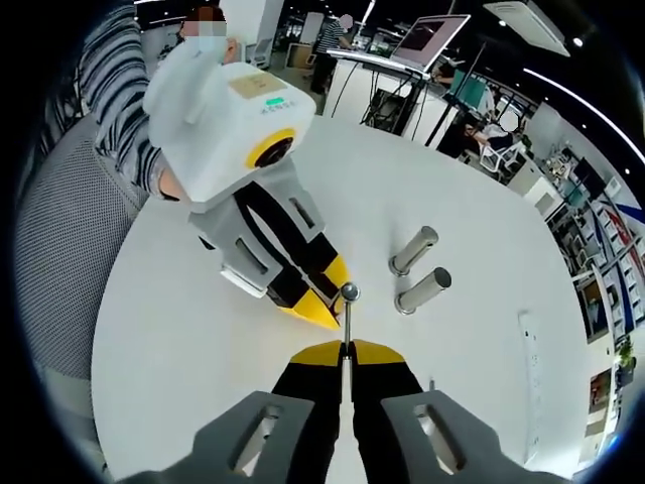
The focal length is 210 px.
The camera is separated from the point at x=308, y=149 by 12.9 inches.
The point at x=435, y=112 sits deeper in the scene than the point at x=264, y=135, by 54.5 inches.
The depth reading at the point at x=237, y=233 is 4.7 inches.
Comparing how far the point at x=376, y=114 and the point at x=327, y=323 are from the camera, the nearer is the point at x=327, y=323.
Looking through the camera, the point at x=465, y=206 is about 14.2 inches away.
